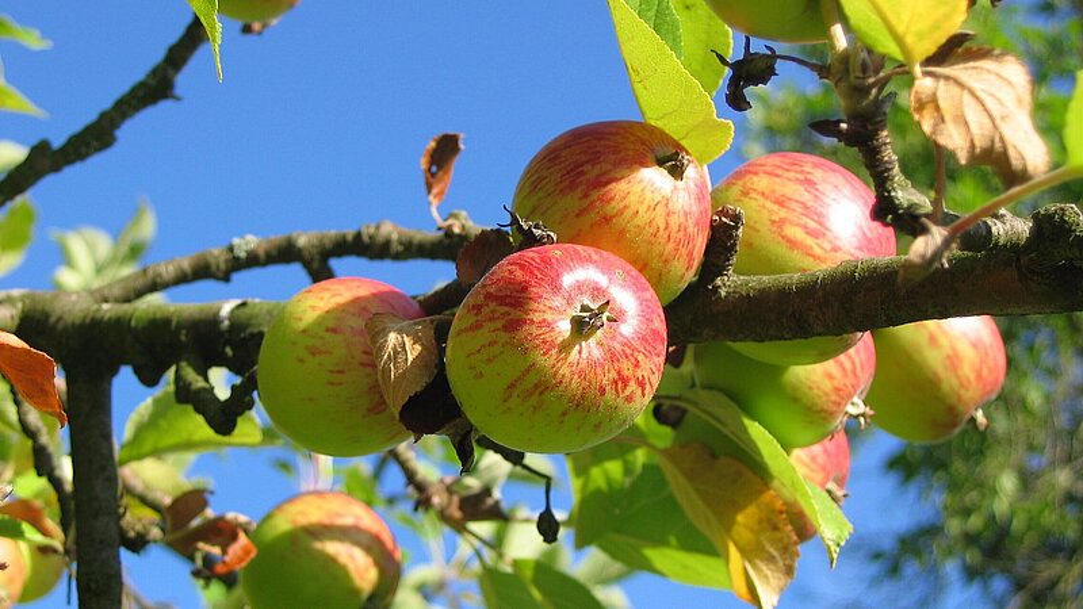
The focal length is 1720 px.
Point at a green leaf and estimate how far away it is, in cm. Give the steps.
Pixel: (772, 464)
Opposite edges: (697, 390), (845, 542)
Size in pixels = √((845 - 697)² + (542 - 390)²) = 212 px
Actual size ≈ 7.1 cm
Depth = focal length × actual size / size in pixels = 1720 × 7.1 / 212 = 57.6 cm
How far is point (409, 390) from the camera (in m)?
0.481
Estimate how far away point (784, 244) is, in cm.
54.7
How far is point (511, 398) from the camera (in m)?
0.462
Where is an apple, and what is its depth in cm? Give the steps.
Pixel: (557, 349)
Opposite edges: (456, 398), (657, 298)
Size in pixels = √((657 - 456)² + (398 - 298)²) = 225 px
Actual size ≈ 6.1 cm
Depth = focal length × actual size / size in pixels = 1720 × 6.1 / 225 = 46.6 cm
